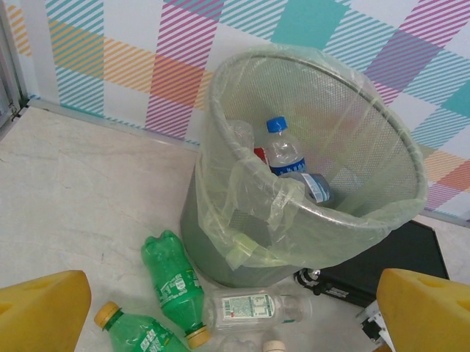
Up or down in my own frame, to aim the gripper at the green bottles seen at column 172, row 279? Down.
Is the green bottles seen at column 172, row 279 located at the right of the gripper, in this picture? No.
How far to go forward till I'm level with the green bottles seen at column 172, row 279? 22.1 cm.
